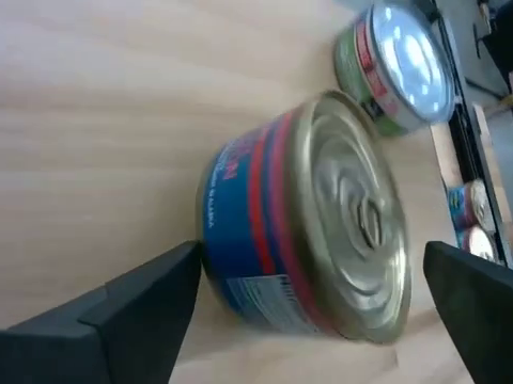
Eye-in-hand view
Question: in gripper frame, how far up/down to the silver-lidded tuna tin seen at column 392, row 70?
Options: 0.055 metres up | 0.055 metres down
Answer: 0.055 metres up

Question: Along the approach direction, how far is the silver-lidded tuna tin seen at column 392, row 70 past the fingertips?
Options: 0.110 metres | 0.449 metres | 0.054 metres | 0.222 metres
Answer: 0.110 metres

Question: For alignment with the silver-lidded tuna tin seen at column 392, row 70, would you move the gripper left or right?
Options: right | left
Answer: right

